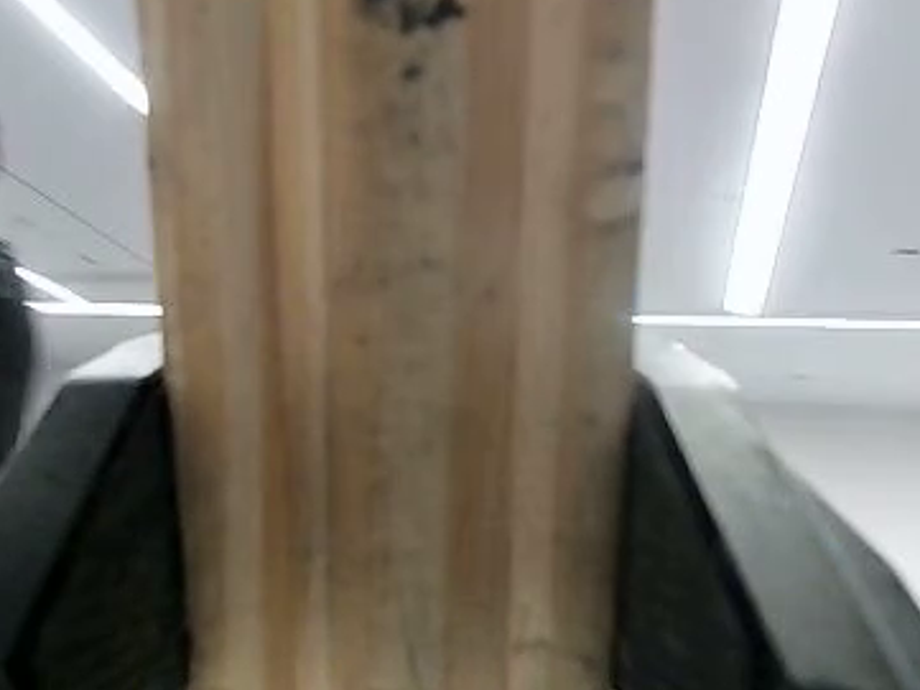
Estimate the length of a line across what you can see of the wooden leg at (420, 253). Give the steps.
Real size ≈ 4.5 cm
Edge pixels: (156, 253), (638, 253)
Apparent size = 638 - 156 = 482 px
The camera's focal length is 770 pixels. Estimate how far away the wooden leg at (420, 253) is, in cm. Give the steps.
Depth = focal length × real size / apparent size = 770 × 4.5 / 482 = 7.2 cm
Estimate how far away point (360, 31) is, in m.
0.065
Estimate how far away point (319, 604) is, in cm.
7.8
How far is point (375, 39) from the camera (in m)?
0.066
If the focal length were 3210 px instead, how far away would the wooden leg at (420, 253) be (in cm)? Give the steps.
Depth = focal length × real size / apparent size = 3210 × 4.5 / 482 = 30.0 cm
